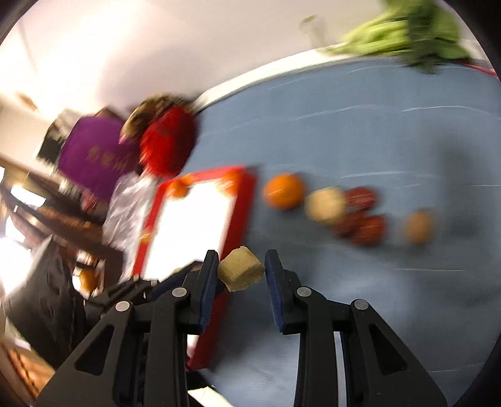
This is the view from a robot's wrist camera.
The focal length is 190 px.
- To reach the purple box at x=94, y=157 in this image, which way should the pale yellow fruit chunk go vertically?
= up
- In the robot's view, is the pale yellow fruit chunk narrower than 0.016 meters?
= No
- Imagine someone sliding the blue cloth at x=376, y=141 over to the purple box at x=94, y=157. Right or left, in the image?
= left
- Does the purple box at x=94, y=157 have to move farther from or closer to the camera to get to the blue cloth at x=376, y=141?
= closer
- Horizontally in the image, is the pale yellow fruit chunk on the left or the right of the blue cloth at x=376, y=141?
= left
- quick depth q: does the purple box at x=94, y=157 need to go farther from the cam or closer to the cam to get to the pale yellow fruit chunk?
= closer
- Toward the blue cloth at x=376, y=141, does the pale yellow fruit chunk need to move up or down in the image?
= up
